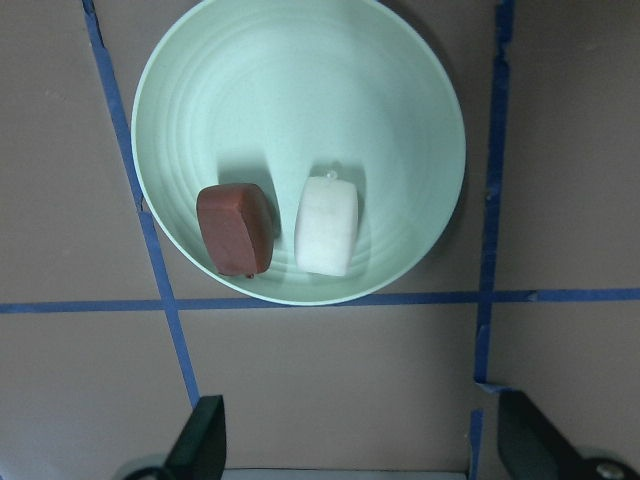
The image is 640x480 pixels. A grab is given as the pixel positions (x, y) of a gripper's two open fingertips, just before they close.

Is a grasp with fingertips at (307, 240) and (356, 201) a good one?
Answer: No

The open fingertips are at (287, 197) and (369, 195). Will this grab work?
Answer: Yes

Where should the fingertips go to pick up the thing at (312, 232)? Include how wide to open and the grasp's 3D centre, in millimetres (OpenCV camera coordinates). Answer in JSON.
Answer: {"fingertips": [[283, 213], [373, 224]], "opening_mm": 59, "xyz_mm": [4, -15, 304]}

